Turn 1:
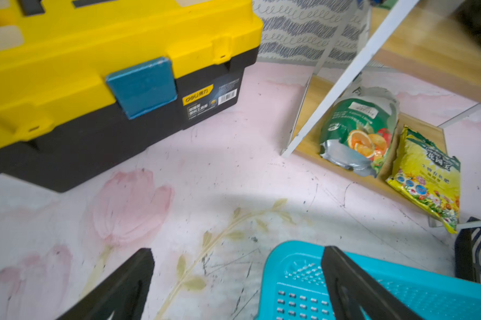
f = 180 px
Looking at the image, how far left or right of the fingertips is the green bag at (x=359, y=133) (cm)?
18.1 right

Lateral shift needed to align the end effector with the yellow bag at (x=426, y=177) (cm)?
30.3 right

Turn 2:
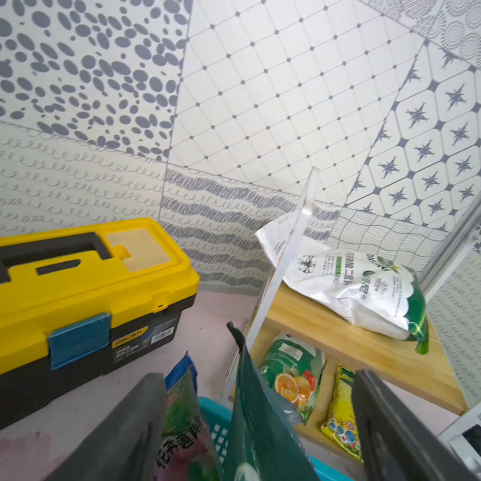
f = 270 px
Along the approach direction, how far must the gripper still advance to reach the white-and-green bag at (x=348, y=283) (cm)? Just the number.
26.1

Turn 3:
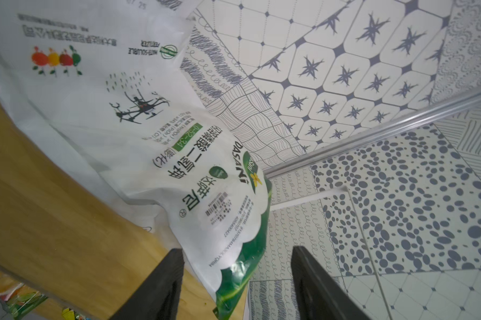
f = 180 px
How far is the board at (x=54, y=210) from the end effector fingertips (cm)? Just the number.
12.1

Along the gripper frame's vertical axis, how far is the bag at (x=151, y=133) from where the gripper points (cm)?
3.1 up

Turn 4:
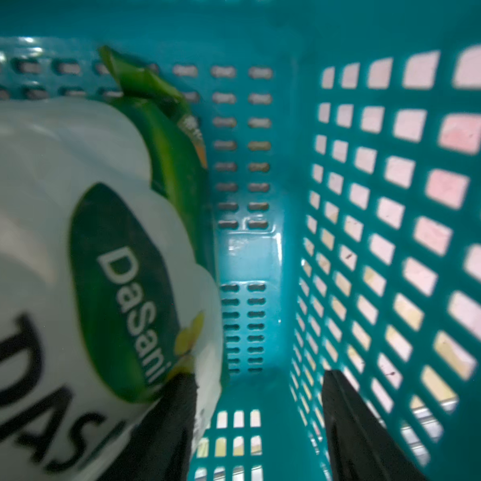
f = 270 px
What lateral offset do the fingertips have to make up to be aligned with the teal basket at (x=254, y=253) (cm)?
0.3 left

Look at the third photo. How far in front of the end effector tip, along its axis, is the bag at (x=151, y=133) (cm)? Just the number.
9.3

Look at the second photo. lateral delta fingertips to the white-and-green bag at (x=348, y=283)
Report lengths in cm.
13.2 right

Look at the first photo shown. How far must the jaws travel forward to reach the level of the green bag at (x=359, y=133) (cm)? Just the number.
19.0

